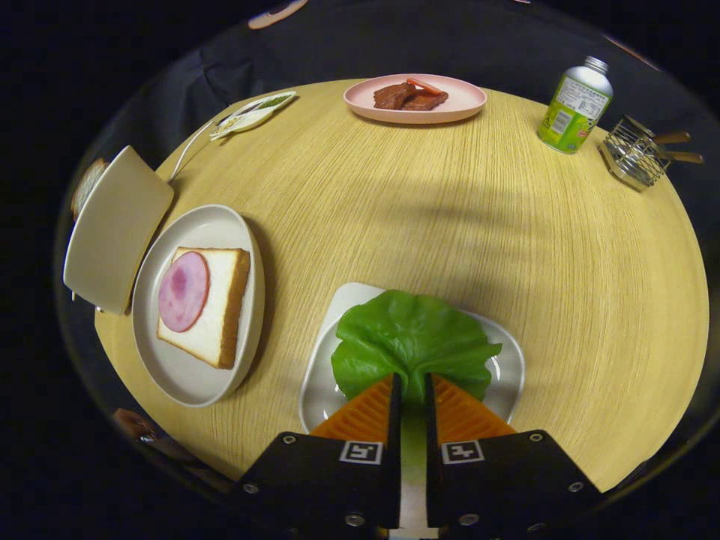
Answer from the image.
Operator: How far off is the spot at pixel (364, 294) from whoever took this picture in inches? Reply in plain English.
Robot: 6.8 inches or so.
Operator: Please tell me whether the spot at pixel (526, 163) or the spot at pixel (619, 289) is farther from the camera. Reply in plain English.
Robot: Probably the spot at pixel (526, 163).
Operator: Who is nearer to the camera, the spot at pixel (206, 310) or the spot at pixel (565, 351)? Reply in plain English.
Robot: The spot at pixel (565, 351), by the look of it.
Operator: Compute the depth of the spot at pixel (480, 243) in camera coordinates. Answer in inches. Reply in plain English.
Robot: Around 6.7 inches.
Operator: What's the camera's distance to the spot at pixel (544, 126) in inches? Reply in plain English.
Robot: Maybe 7.5 inches.
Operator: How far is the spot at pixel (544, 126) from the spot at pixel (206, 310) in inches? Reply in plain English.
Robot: Around 16.9 inches, point to point.
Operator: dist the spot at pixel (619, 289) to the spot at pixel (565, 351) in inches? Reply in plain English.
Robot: The distance is about 3.7 inches.
